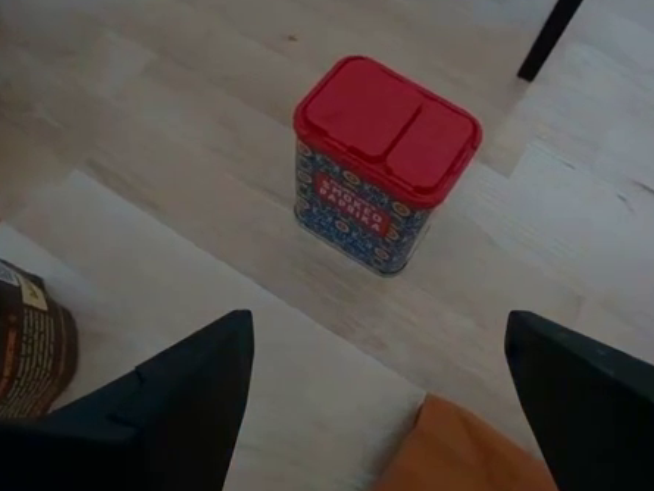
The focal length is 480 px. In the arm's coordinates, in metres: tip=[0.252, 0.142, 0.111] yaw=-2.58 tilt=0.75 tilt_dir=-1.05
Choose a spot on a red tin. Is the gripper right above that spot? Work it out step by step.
Red tin: pixel (384, 160)
Where the gripper would land: (349, 385)
Offset right in the image ≈ 0.009 m
Offset up in the image ≈ 0.072 m
Image right, in the arm's axes = (cos(yaw), sin(yaw)) = (cos(-2.58), sin(-2.58)) = (-0.846, -0.533)
Image up, in the arm's axes = (-sin(yaw), cos(yaw)) = (0.533, -0.846)
Move = offset right × image right + offset up × image up = 0.009 × (-0.846, -0.533) + 0.072 × (0.533, -0.846) = (0.031, -0.066) m
Target = tip + move = (0.252, 0.142) + (0.031, -0.066) = (0.283, 0.076) m
Length of the move = √(0.031² + (-0.066)²) = 0.073 m
Lined up (within 0.02 m)? 0.073 ≥ 0.02, so no
